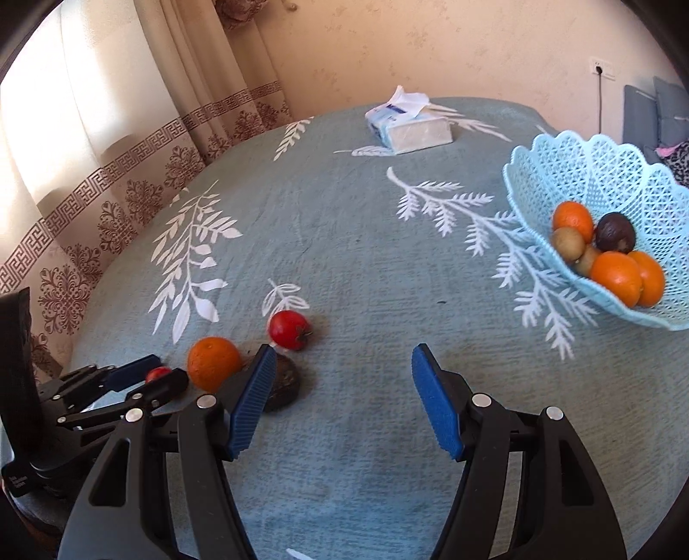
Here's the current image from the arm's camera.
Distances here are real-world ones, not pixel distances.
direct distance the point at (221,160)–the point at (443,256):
594 millimetres
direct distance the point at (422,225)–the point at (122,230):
545 millimetres
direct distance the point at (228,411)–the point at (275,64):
1291 millimetres
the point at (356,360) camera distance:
153 millimetres
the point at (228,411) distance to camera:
71 millimetres
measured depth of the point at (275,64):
846 millimetres
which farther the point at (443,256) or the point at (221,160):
The point at (221,160)
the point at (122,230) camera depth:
394 millimetres
